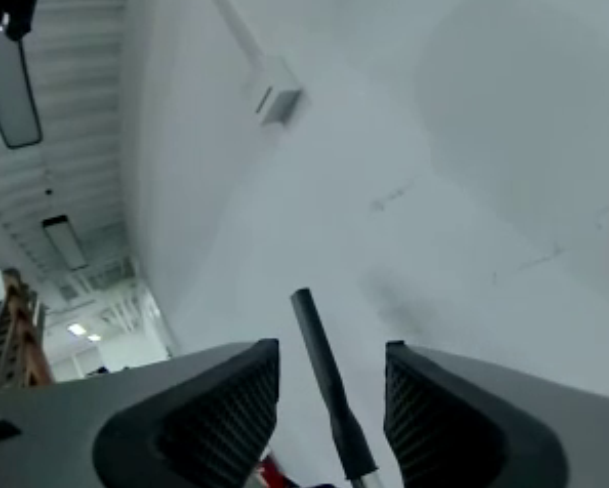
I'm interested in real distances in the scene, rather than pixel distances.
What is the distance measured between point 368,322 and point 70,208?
2972 millimetres

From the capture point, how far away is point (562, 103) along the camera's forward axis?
0.660ft

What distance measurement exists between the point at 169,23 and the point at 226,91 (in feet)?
1.44

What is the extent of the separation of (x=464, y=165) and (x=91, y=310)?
5888mm

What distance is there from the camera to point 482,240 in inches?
12.53

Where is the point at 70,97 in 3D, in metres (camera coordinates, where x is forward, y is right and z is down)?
(1.474, -1.409, -0.798)

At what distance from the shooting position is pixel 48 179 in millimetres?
1981

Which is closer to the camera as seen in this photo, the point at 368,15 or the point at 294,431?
the point at 368,15

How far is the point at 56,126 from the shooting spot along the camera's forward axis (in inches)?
62.83

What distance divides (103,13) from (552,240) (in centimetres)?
188.0

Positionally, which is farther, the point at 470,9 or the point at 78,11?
the point at 78,11

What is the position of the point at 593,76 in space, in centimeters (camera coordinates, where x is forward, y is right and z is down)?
(17.1, 24.5, -13.1)

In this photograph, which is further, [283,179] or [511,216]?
[283,179]

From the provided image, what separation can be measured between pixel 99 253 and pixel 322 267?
3810 millimetres

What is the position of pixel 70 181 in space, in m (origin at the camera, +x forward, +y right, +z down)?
(2.157, -1.884, -0.427)

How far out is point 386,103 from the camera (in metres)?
0.34

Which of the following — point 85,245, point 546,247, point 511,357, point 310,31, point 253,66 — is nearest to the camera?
point 546,247

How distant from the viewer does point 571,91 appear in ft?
0.63

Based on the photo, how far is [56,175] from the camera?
200.2 centimetres

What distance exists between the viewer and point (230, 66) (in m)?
0.58

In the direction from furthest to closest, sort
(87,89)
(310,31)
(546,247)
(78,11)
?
1. (87,89)
2. (78,11)
3. (310,31)
4. (546,247)

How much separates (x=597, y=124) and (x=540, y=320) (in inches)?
8.66

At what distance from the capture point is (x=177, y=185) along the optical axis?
43.89 inches
